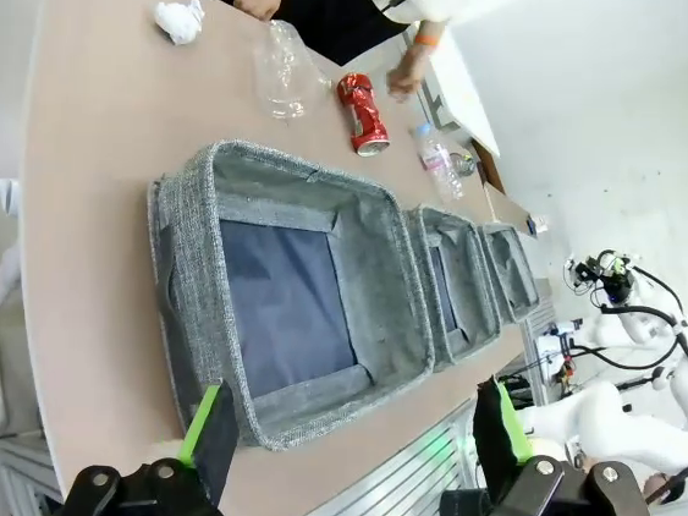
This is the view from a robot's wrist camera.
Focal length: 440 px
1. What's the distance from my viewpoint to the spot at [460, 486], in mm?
approximately 941 mm
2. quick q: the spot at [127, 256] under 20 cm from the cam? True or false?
false
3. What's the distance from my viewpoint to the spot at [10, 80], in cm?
approximately 97.3 cm
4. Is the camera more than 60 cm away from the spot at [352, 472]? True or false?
false
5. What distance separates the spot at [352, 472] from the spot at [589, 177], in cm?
approximately 386.6 cm
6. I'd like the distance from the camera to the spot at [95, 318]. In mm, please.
approximately 274 mm
